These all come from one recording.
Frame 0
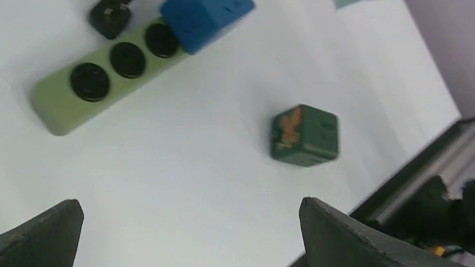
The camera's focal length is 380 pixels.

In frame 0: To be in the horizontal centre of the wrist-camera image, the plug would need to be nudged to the right.
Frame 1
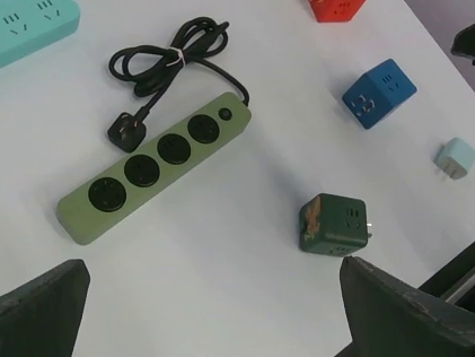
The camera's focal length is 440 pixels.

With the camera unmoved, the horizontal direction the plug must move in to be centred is right.
